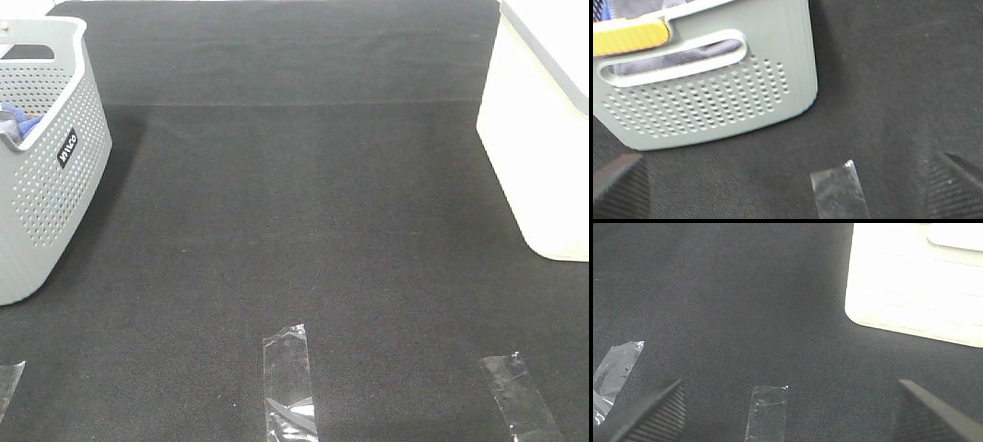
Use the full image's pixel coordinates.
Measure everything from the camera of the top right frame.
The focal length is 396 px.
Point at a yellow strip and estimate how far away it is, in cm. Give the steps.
Position in the image: (600, 39)
Edge pixels: (598, 22), (602, 56)
Apparent span = sqrt((602 - 598)^2 + (56 - 22)^2) = 34 px
True span ≈ 2.5 cm
Distance = focal length * true span / apparent span = 396 * 2.5 / 34 = 29.1 cm
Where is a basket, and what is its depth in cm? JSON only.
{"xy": [726, 102], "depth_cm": 38.1}
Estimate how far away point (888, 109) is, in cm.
42.7
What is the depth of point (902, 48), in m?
0.480
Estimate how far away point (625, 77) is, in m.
0.335
